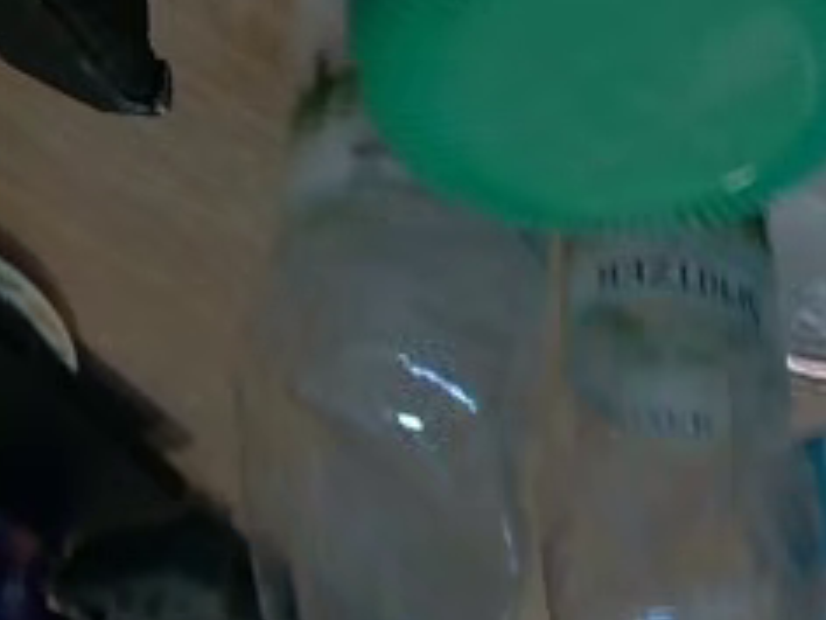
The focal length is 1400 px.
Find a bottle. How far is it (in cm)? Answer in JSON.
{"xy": [677, 562], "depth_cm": 27.6}
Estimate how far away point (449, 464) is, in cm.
25.2
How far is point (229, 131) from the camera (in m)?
0.39
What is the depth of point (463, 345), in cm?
26.2
